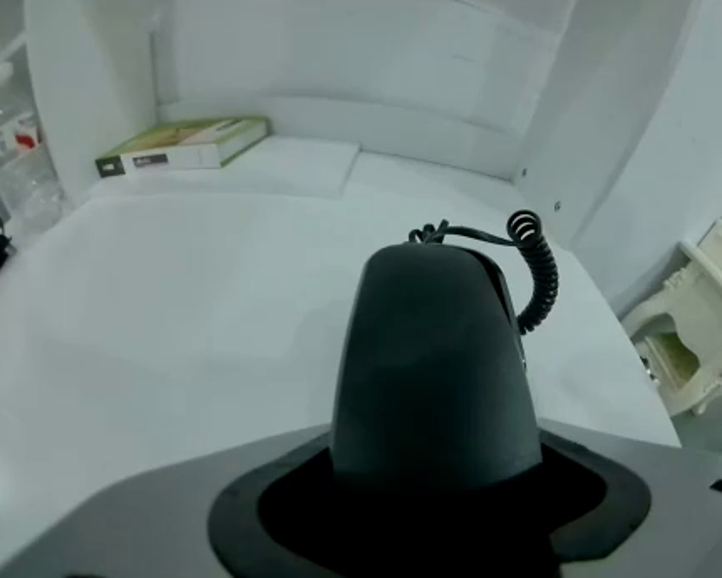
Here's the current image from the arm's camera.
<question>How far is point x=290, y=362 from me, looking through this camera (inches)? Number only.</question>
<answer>5.8</answer>
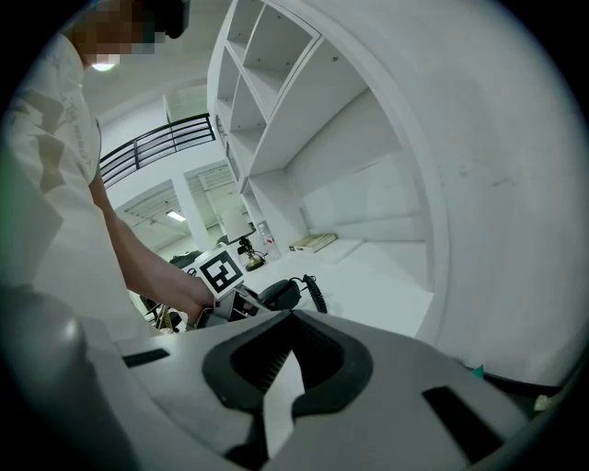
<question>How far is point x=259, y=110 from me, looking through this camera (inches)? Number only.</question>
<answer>22.2</answer>
